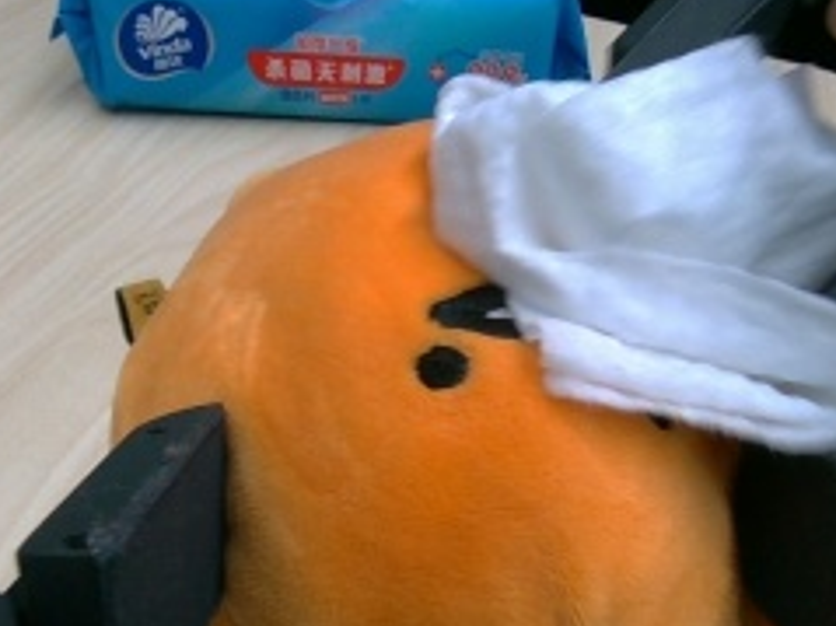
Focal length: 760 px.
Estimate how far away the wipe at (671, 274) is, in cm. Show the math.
Physical span ≈ 4.1 cm
Endpoints: (669, 415), (675, 62)
Apparent span = √((675 - 669)² + (415 - 62)²) = 353 px
Distance = focal length · physical span / apparent span = 760 · 4.1 / 353 = 8.8 cm
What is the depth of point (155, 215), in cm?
26.5
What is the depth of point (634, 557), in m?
0.084
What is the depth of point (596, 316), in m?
0.088
